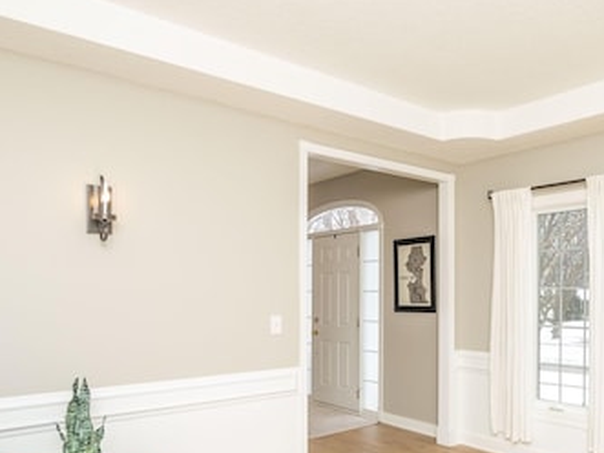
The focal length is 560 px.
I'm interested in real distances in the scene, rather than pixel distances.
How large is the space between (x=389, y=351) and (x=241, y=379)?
97.2 inches

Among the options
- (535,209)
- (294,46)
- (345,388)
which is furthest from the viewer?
(345,388)

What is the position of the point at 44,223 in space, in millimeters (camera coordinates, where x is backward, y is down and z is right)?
(-3273, 3, -1311)

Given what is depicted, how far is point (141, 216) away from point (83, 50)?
0.91 meters

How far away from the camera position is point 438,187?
5.33 m

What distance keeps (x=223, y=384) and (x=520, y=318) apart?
7.97 feet

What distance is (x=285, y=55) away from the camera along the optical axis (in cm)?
361

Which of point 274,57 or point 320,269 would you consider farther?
point 320,269

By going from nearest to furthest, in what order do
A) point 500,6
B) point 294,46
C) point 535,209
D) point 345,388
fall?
point 500,6 → point 294,46 → point 535,209 → point 345,388

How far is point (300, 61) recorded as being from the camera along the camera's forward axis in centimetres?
368

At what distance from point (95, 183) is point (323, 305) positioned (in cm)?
405

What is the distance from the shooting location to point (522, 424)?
428 centimetres

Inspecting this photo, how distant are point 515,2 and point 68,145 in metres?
2.47

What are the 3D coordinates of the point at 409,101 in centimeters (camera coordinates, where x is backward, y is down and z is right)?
(-424, -93, 82)

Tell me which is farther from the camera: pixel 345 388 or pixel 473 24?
pixel 345 388

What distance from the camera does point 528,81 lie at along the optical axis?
3732mm

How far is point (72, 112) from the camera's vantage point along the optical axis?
134 inches

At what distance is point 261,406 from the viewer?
3844mm

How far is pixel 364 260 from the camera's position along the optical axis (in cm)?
643

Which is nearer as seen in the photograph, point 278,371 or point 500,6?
point 500,6

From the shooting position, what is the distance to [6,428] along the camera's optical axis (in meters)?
3.05

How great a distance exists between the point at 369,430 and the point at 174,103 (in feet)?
11.9

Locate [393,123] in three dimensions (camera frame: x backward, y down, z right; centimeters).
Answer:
(-420, -76, 69)
